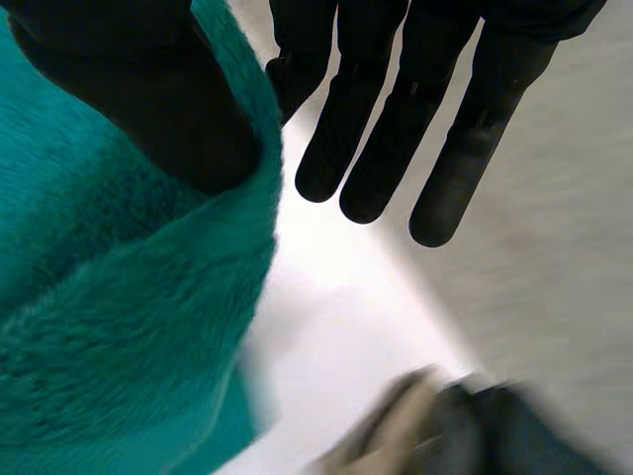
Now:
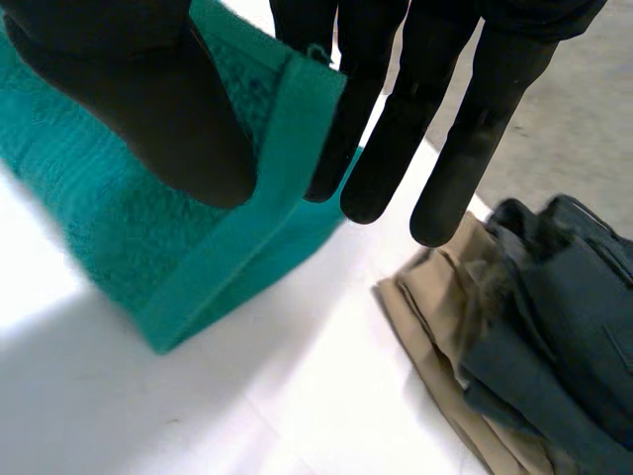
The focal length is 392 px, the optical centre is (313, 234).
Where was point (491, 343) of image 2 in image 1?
out of view
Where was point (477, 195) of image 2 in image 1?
[447, 325]
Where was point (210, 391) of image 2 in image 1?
out of view
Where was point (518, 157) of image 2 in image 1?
[491, 298]
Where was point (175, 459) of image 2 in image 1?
out of view
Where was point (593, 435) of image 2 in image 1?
out of view
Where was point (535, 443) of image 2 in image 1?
out of view
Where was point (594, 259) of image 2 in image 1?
out of view
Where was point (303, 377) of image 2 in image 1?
out of view
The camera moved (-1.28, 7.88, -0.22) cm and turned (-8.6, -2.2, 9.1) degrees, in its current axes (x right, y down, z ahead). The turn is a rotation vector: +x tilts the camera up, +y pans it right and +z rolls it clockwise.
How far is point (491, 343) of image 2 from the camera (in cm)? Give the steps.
Match in image 1: out of view, so can't triangulate
Depth by eye ≈ 20.9 cm
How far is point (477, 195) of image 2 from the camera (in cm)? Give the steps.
Match in image 1: (447, 325)
Lens distortion: small
Corrected for the turn = (447, 325) rotated by (8.6, 2.2, -9.1) degrees = (469, 243)
Shift in y = 243 - 195 = 48 px
Pixels from centre = 243 - 234 = 9 px
Depth = (focal length · move down - pixels from centre · move ahead) / shift = (392 · 7.88 - 9 · (-0.22)) / 48 = (3088.96 - (-1.98)) / 48 = 3090.94 / 48 = 64.4 cm
